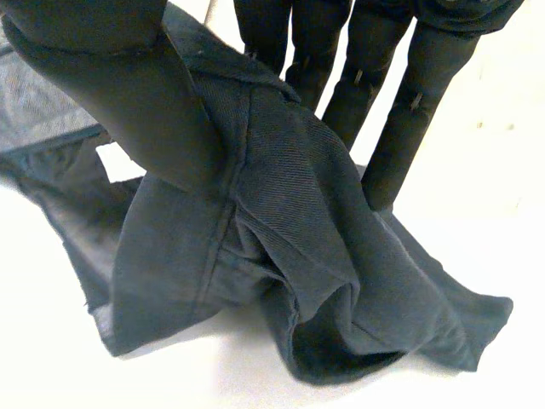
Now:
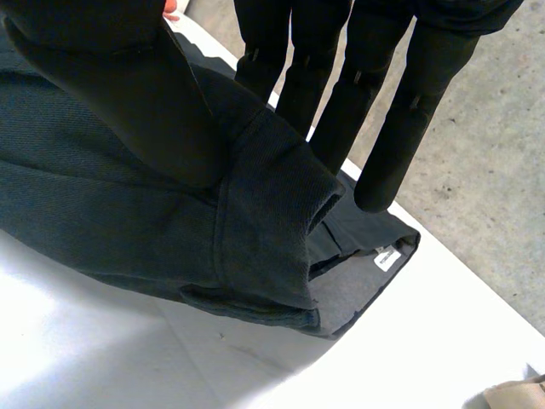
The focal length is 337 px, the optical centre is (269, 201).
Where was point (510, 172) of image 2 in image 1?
out of view
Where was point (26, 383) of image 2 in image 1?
out of view
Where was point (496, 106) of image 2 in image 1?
out of view
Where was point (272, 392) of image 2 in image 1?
out of view
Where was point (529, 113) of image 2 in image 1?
out of view
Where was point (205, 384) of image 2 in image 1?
out of view
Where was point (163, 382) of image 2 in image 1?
out of view
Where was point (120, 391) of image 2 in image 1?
out of view
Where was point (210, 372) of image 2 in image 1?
out of view
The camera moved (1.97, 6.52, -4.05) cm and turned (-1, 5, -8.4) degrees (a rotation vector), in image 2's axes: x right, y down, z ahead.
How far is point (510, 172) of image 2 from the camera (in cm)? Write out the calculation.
Same point in image 1: out of view, so can't triangulate
Depth by eye ≈ 52.2 cm
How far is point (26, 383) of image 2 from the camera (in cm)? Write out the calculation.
Same point in image 1: out of view, so can't triangulate
Depth by eye ≈ 12.5 cm
